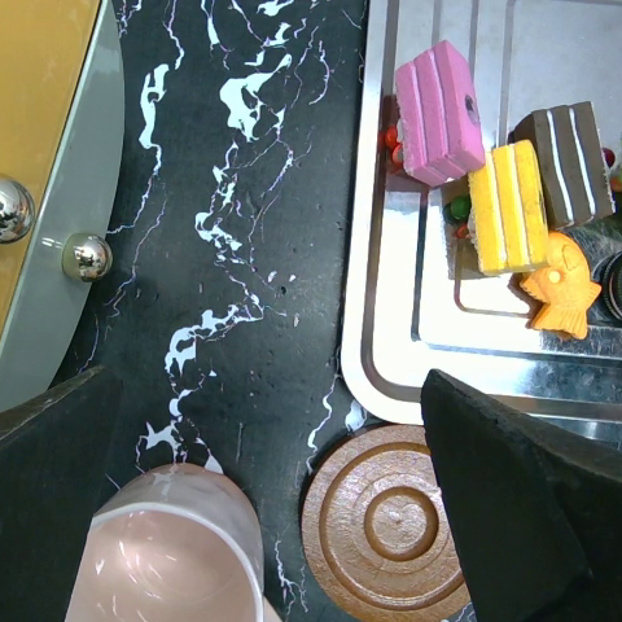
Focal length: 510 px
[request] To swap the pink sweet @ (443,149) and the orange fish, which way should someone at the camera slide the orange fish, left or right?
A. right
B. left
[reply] B. left
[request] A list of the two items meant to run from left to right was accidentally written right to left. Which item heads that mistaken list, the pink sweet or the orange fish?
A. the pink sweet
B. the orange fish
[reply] B. the orange fish
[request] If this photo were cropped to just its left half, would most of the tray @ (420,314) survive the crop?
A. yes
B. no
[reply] B. no
